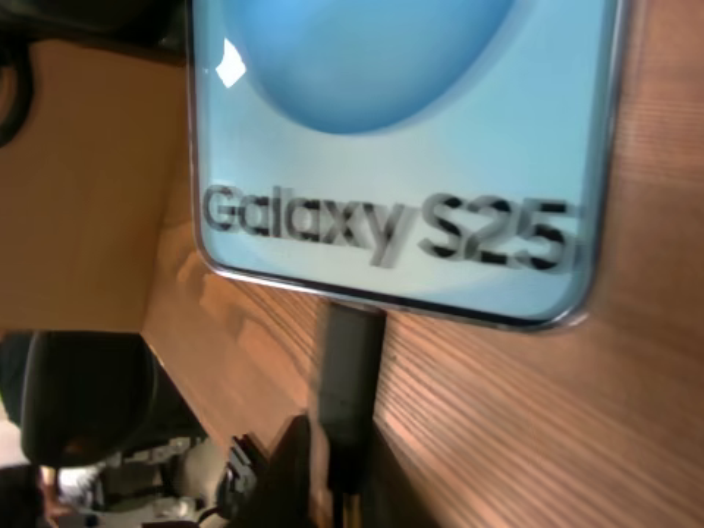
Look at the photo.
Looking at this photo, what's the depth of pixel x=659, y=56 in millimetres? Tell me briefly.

The photo places pixel x=659, y=56 at a depth of 252 millimeters.

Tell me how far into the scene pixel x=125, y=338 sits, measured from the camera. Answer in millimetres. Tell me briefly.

The camera sees pixel x=125, y=338 at a depth of 1219 millimeters.

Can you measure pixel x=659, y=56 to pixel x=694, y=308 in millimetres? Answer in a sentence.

The real-world distance between pixel x=659, y=56 and pixel x=694, y=308 is approximately 132 millimeters.

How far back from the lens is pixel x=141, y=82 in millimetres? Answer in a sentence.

In this image, the depth of pixel x=141, y=82 is roughly 679 millimeters.

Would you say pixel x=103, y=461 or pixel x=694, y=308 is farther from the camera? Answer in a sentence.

Comparing how far pixel x=103, y=461 and pixel x=694, y=308 are from the camera, the farther is pixel x=103, y=461.

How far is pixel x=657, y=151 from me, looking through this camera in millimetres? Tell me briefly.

Pixel x=657, y=151 is at a depth of 250 millimeters.

